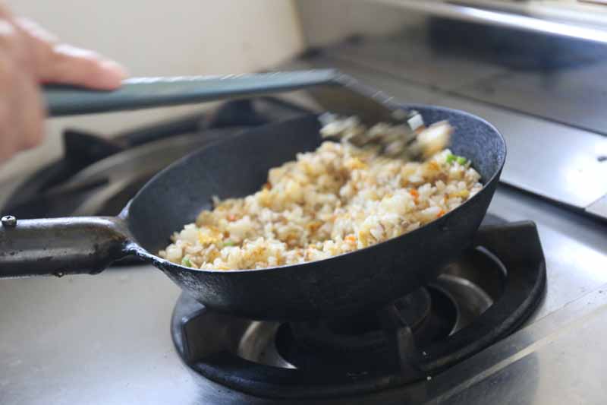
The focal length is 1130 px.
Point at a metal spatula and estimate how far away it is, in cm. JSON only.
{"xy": [256, 84], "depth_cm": 78.0}
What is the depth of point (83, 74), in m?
0.687
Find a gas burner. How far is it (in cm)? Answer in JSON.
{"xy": [375, 333], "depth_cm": 76.6}
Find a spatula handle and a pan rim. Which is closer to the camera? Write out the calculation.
Spatula handle: at (178, 92), depth ≈ 73.6 cm
Pan rim: at (303, 264), depth ≈ 66.9 cm
Compare the depths: 66.9 < 73.6
Closer: pan rim
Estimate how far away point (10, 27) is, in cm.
66.2
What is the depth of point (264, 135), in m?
0.923
